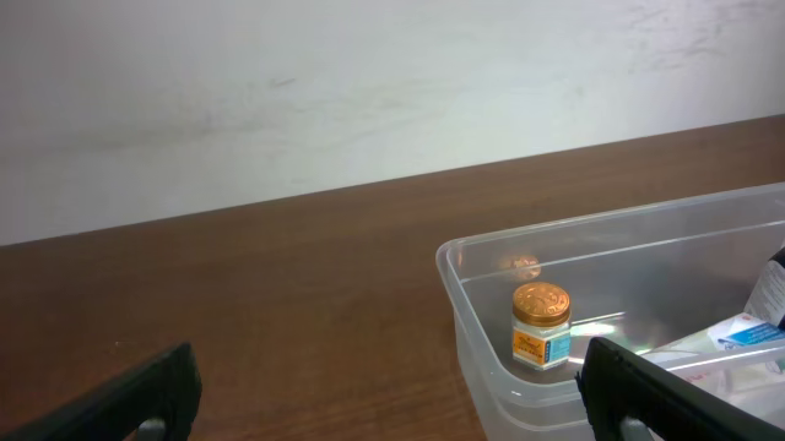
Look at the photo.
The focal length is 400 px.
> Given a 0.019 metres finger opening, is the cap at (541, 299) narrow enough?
No
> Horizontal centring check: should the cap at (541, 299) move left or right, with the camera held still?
left
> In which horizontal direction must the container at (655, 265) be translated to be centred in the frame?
left
